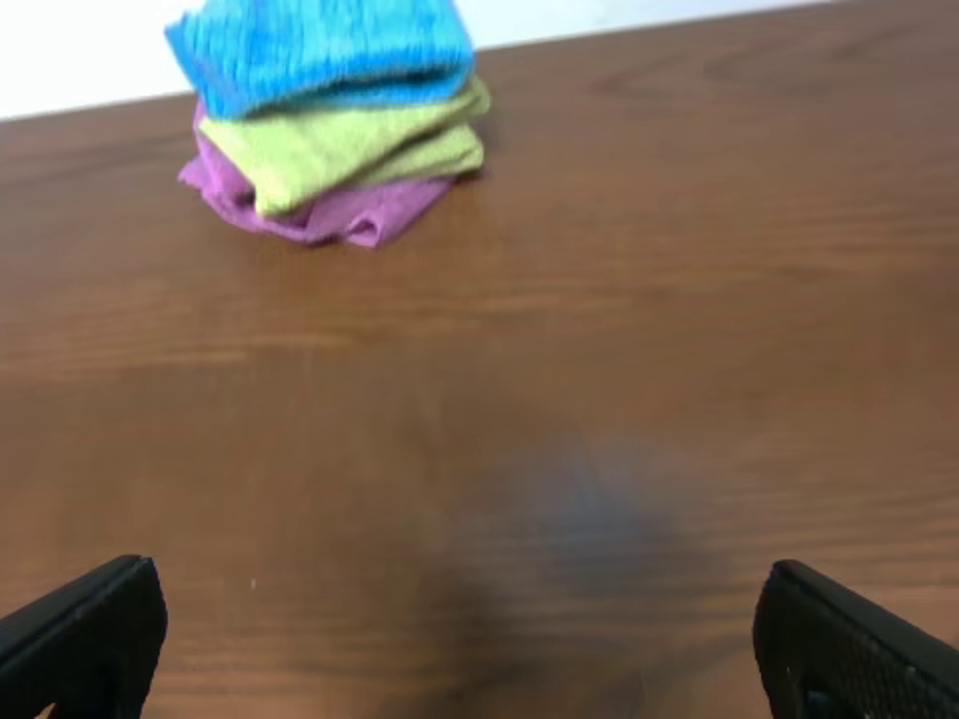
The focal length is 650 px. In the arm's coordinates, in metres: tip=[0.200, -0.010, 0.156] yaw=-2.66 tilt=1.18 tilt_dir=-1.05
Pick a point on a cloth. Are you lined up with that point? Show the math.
Cloth: pixel (308, 52)
Spot straight below the gripper: below the picture
Error right in the picture ≈ -0.085 m
Error up in the picture ≈ 0.324 m
Picture right, in the arm's axes = (cos(yaw), sin(yaw)) = (cos(-2.66), sin(-2.66)) = (-0.886, -0.463)
Picture up, in the arm's axes = (-sin(yaw), cos(yaw)) = (0.463, -0.886)
Move = error right × picture right + error up × picture up = -0.085 × (-0.886, -0.463) + 0.324 × (0.463, -0.886) = (0.225, -0.248) m
Target = tip + move = (0.200, -0.010) + (0.225, -0.248) = (0.425, -0.258) m
Length of the move = √(0.225² + (-0.248)²) = 0.335 m
Lined up (within 0.02 m)? 0.335 ≥ 0.02, so no
